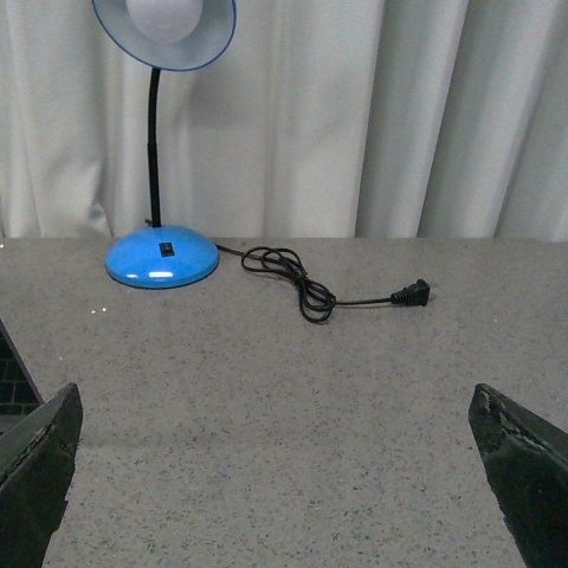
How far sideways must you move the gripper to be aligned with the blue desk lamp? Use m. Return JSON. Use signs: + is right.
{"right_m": -0.057}

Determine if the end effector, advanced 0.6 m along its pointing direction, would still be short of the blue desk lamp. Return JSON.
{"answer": false}

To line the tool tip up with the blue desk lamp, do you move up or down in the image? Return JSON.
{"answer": "up"}

